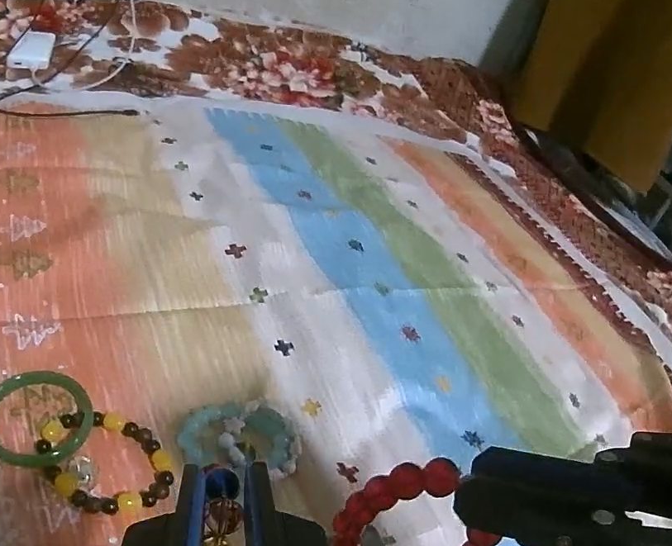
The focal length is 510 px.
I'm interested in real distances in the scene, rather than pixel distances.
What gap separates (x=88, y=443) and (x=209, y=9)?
3.172 ft

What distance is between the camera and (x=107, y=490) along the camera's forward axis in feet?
0.829

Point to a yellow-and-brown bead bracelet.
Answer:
(113, 463)

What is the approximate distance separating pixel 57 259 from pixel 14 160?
17.9 centimetres

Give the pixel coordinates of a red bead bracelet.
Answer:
[412, 530]

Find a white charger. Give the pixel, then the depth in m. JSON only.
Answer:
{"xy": [30, 46], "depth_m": 0.683}

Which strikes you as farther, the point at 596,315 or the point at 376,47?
the point at 376,47

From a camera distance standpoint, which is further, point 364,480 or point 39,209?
point 39,209

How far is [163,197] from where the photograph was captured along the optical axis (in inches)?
20.11

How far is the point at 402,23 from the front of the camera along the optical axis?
3.990 ft

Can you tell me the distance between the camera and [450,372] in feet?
1.538

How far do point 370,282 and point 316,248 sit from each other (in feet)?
0.215

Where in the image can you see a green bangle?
(35, 424)

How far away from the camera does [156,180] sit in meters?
0.533

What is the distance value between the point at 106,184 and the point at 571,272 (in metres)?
0.743

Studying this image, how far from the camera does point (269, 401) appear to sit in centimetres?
35.7

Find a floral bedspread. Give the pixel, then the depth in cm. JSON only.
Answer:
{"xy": [278, 50], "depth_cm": 97.2}

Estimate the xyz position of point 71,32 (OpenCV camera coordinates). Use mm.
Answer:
(-442, -460, 760)

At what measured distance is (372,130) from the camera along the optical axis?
0.926 meters

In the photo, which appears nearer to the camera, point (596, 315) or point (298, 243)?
point (298, 243)

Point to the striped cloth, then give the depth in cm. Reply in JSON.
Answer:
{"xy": [381, 274], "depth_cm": 54.1}

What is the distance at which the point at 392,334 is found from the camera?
47.2 cm

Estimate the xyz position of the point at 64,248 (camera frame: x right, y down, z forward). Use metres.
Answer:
(-0.227, -0.027, 0.389)
